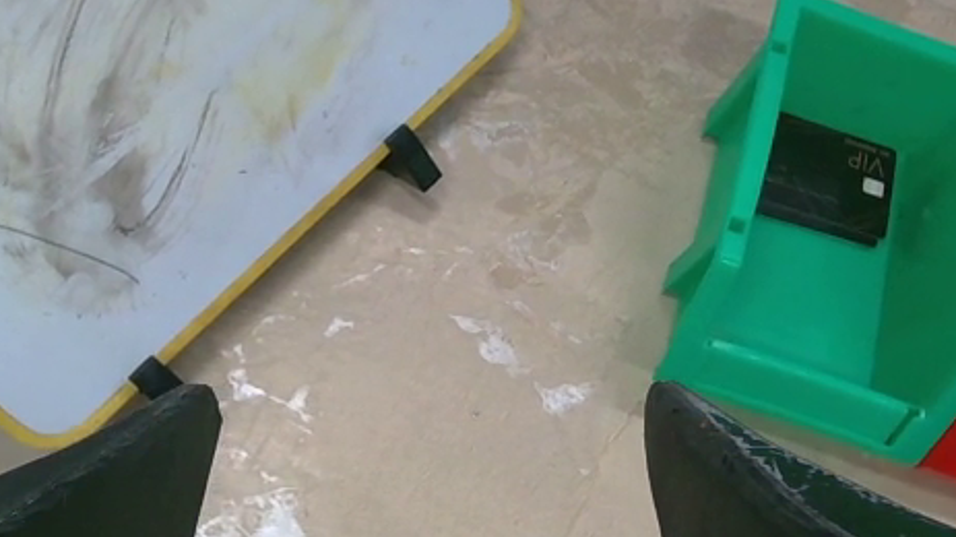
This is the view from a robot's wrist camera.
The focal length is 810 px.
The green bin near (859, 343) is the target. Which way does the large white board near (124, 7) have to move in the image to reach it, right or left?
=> Right.
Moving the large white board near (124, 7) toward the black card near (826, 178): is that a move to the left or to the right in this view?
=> Right.
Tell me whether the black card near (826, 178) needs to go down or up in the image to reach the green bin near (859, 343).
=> Down.
